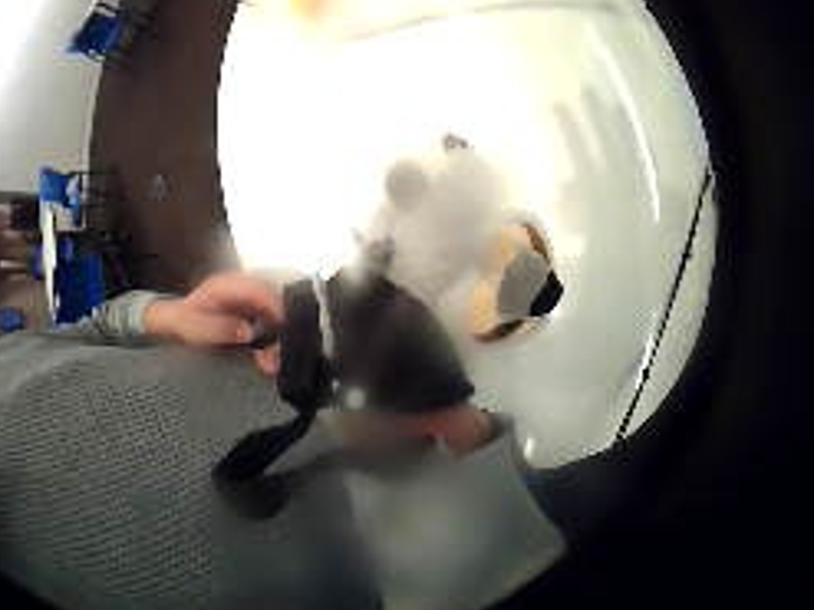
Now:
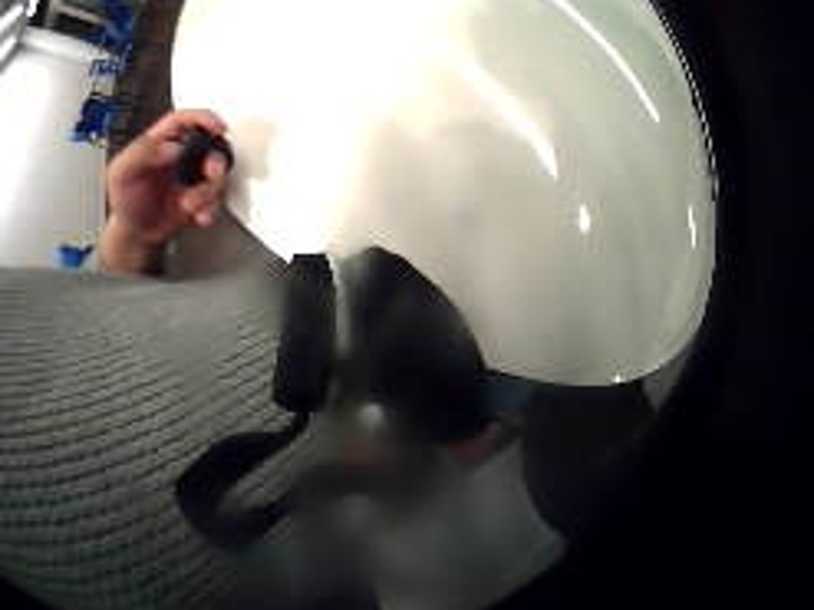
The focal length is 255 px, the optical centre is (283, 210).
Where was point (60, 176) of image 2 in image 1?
[51, 87]
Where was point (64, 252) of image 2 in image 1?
[46, 174]
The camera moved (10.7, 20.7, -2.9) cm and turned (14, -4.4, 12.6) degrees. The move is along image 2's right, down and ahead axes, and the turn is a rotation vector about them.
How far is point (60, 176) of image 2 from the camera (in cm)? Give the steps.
In image 1: (51, 87)
Lens distortion: too large to triangulate
Depth by eye ≈ 332.8 cm
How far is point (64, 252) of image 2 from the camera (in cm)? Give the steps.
In image 1: (46, 174)
Lens distortion: too large to triangulate
Depth by eye ≈ 202.7 cm
